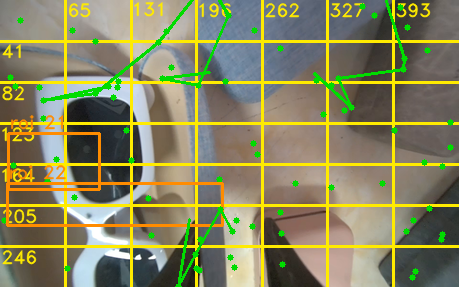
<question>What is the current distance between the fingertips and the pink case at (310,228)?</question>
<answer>0.059 meters</answer>
